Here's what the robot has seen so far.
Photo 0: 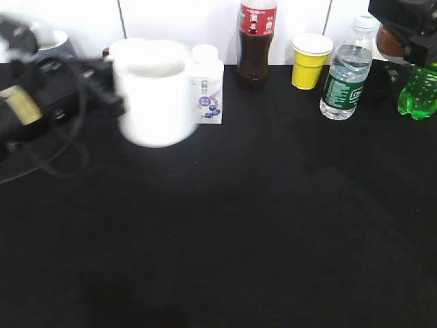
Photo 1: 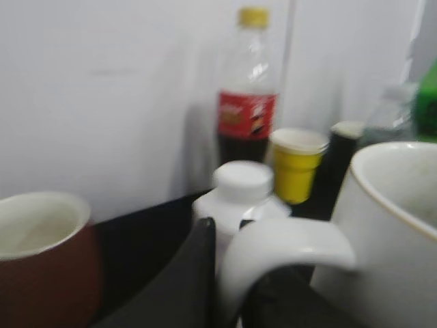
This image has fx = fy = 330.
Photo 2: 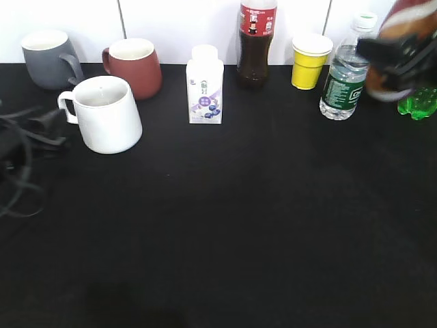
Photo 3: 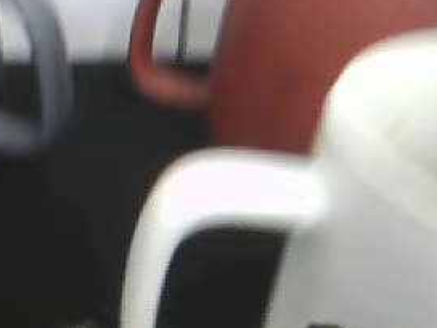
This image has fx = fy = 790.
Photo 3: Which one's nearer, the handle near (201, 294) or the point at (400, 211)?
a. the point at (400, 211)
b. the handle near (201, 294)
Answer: a. the point at (400, 211)
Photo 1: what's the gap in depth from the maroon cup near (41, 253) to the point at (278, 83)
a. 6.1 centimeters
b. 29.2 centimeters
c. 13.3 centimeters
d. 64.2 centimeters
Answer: b. 29.2 centimeters
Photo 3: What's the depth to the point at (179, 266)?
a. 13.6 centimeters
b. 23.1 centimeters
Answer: b. 23.1 centimeters
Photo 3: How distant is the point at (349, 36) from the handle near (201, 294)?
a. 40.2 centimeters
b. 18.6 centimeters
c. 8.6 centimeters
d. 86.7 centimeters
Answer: c. 8.6 centimeters
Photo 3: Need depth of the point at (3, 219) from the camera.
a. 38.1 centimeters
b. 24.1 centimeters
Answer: b. 24.1 centimeters
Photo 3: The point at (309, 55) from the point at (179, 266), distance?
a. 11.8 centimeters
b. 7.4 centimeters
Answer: b. 7.4 centimeters
